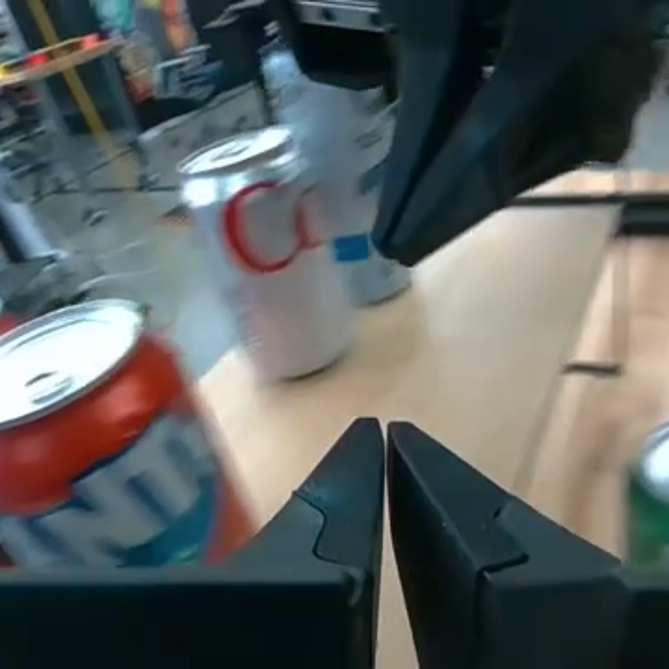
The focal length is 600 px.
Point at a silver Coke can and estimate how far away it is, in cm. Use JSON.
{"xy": [251, 197], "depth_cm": 27.3}
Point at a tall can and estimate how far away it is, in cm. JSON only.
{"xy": [82, 452], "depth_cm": 14.0}
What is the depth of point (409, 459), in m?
0.086
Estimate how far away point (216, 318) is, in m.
2.514
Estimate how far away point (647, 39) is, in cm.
13.9
